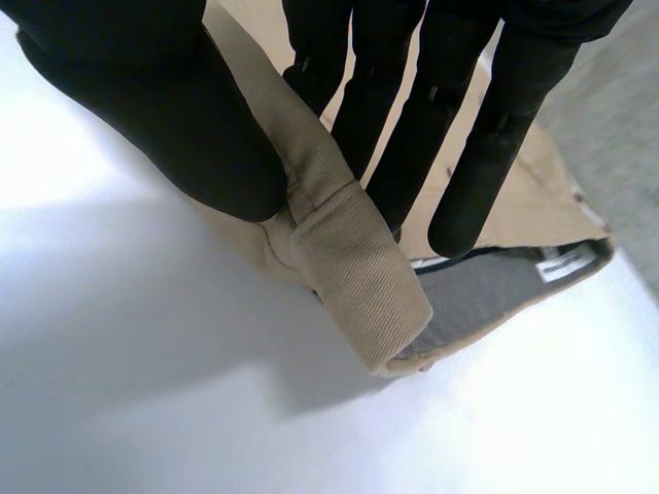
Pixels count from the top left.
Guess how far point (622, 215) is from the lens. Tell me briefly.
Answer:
In this image, the depth of point (622, 215) is roughly 21.2 in.
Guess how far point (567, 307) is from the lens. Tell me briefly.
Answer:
In this image, the depth of point (567, 307) is roughly 14.1 in.
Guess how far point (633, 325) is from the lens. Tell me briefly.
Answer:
In this image, the depth of point (633, 325) is roughly 16.7 in.
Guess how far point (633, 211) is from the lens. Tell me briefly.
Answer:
In this image, the depth of point (633, 211) is roughly 20.8 in.
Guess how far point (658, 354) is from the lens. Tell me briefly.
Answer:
In this image, the depth of point (658, 354) is roughly 16.6 in.
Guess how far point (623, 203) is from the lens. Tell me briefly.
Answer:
In this image, the depth of point (623, 203) is roughly 21.1 in.
